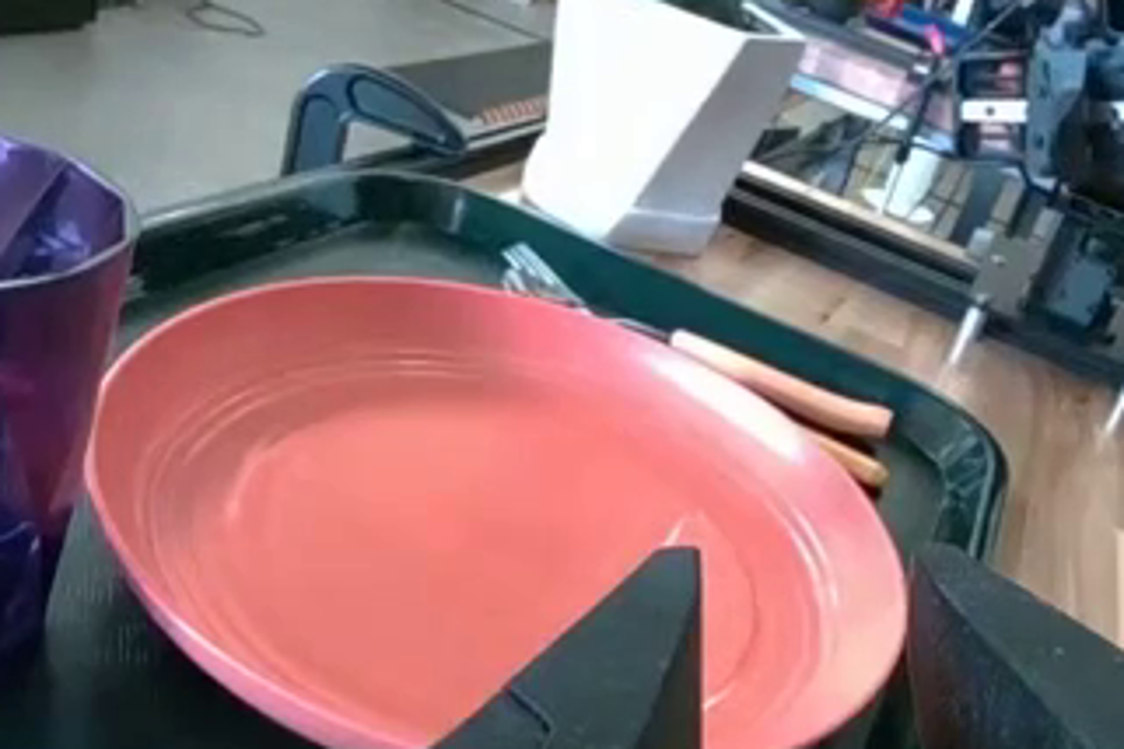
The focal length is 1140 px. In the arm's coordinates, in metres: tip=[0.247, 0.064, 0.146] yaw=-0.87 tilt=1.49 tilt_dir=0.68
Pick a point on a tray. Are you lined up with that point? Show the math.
Tray: pixel (113, 740)
Going straight down, the gripper lands: below the picture
Gap right in the picture ≈ -0.111 m
Gap up in the picture ≈ 0.115 m
Picture right, in the arm's axes = (cos(yaw), sin(yaw)) = (cos(-0.87), sin(-0.87)) = (0.645, -0.764)
Picture up, in the arm's axes = (-sin(yaw), cos(yaw)) = (0.764, 0.645)
Move = gap right × picture right + gap up × picture up = -0.111 × (0.645, -0.764) + 0.115 × (0.764, 0.645) = (0.016, 0.159) m
Target = tip + move = (0.247, 0.064) + (0.016, 0.159) = (0.263, 0.223) m
Distance to move = √(0.016² + 0.159²) = 0.160 m
Lined up (within 0.02 m)? 0.160 ≥ 0.02, so no
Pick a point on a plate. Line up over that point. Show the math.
Plate: pixel (400, 460)
Going straight down, the gripper lands: below the picture
Gap right in the picture ≈ -0.081 m
Gap up in the picture ≈ 0.253 m
Picture right, in the arm's axes = (cos(yaw), sin(yaw)) = (cos(-0.87), sin(-0.87)) = (0.645, -0.764)
Picture up, in the arm's axes = (-sin(yaw), cos(yaw)) = (0.764, 0.645)
Move = gap right × picture right + gap up × picture up = -0.081 × (0.645, -0.764) + 0.253 × (0.764, 0.645) = (0.141, 0.225) m
Target = tip + move = (0.247, 0.064) + (0.141, 0.225) = (0.388, 0.289) m
Distance to move = √(0.141² + 0.225²) = 0.266 m
Lined up before moving (within 0.02 m)? 0.266 ≥ 0.02, so no
